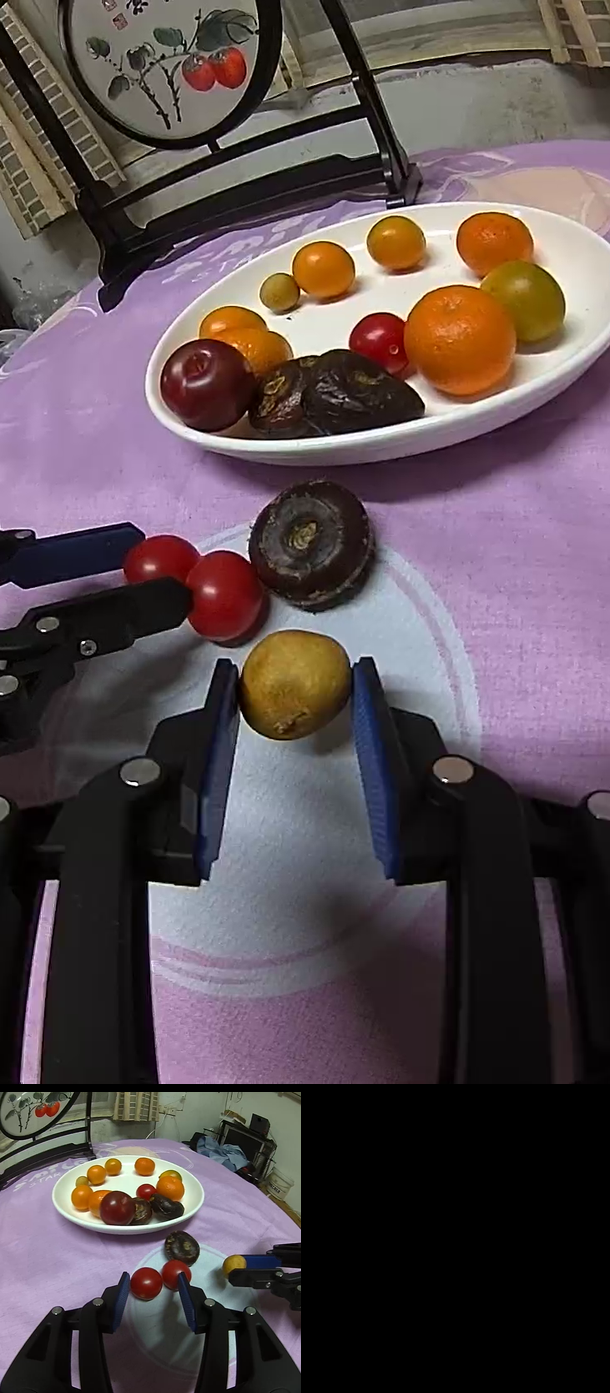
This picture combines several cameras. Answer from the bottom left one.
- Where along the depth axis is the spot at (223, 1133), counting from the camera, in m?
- 1.056 m
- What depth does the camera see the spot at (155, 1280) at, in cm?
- 12.4 cm
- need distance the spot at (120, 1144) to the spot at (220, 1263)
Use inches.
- 20.0 in
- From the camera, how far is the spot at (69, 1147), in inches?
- 12.1 in
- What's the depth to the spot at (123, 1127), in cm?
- 80.4 cm
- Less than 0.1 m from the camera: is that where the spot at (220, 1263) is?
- no
